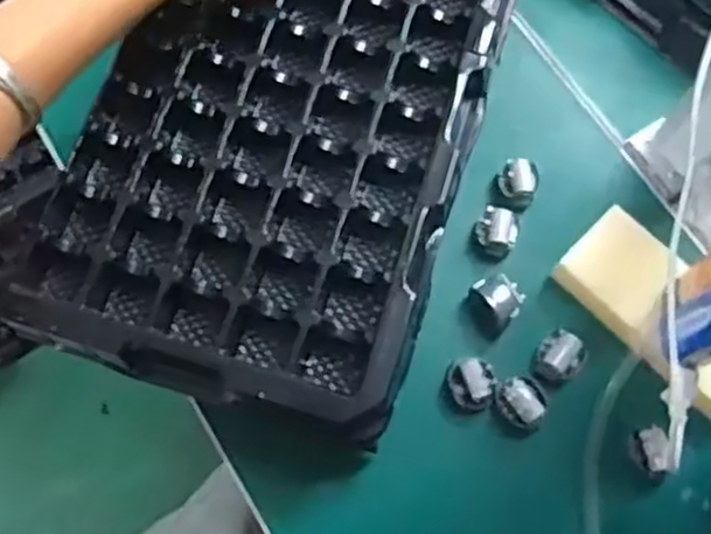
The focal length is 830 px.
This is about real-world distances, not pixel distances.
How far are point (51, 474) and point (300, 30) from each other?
90.3 centimetres

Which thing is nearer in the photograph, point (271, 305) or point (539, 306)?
point (271, 305)

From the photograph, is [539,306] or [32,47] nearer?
[32,47]

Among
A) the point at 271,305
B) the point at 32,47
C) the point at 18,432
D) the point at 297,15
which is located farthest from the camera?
the point at 18,432

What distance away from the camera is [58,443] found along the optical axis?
1174 mm

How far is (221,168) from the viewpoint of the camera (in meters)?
0.45

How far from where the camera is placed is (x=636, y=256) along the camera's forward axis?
46.3cm

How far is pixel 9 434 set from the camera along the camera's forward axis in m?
1.17

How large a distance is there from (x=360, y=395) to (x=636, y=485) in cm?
16.4

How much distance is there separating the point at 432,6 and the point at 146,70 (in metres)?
0.17

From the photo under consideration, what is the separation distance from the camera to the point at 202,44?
1.540ft

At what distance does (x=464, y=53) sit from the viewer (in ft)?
1.51

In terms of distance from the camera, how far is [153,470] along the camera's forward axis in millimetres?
1180

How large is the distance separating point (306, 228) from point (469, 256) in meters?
0.11

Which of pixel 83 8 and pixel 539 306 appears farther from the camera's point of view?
pixel 539 306

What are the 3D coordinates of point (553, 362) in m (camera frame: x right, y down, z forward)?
(0.109, 0.052, 0.464)

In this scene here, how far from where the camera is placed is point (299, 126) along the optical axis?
1.489ft

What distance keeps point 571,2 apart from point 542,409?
265 mm

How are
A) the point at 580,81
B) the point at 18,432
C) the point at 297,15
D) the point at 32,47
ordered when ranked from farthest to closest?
the point at 18,432 > the point at 580,81 > the point at 297,15 > the point at 32,47

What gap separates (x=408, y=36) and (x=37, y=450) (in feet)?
3.05

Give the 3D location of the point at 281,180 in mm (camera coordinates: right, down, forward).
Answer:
(-40, -47, 446)

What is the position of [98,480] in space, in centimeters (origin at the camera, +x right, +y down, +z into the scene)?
(-35.7, 29.5, 117.4)

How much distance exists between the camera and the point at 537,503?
1.508ft
